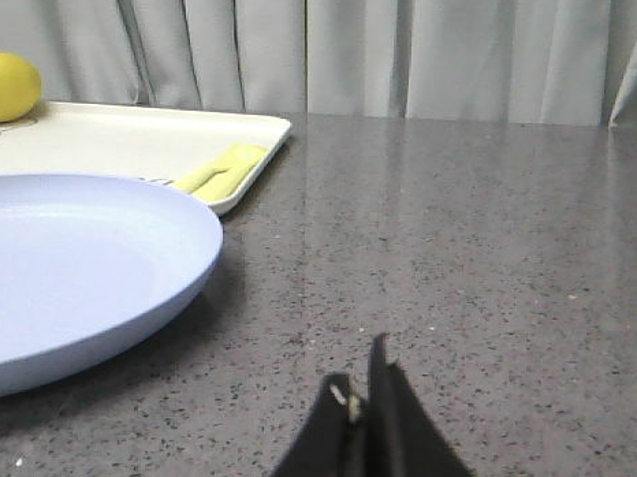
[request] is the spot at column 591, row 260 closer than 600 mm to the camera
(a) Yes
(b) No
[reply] a
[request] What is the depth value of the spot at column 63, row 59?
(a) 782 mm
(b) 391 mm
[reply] a
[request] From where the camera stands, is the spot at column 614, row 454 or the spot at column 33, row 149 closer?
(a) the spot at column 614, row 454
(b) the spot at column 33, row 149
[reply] a
